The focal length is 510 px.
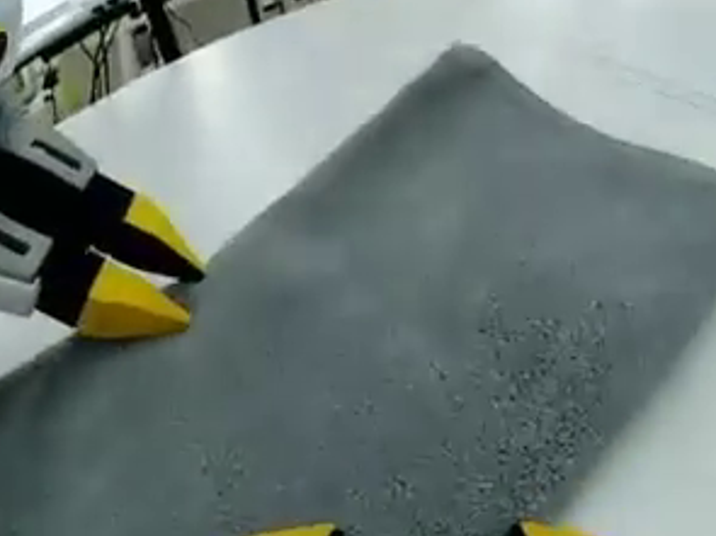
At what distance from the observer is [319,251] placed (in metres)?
0.21

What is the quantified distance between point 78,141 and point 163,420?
0.45 meters

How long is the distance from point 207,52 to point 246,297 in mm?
546

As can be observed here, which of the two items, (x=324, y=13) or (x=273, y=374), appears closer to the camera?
(x=273, y=374)

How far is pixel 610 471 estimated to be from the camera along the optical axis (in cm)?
13.2

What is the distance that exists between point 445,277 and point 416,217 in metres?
0.04

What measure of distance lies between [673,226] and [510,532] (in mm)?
126

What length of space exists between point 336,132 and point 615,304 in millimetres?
234

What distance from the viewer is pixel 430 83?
0.808ft

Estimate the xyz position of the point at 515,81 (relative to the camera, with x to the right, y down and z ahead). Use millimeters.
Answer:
(79, -98, 245)

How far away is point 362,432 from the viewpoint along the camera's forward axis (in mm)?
143

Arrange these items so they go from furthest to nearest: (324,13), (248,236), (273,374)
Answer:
(324,13) → (248,236) → (273,374)

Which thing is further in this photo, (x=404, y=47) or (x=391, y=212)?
(x=404, y=47)

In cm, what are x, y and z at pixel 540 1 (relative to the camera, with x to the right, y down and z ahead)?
(20.4, -31.9, 52.2)

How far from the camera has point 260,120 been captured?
0.38 m

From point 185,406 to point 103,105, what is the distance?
55.3cm

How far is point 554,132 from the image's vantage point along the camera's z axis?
22.1 centimetres

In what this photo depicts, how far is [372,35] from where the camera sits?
19.90 inches

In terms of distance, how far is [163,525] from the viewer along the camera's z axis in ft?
0.44

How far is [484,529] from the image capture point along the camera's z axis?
4.54 inches

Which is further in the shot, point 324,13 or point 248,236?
point 324,13

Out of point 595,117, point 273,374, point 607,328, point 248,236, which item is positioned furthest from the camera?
point 595,117

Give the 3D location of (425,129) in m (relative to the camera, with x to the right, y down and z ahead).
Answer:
(0.031, -0.066, 0.237)
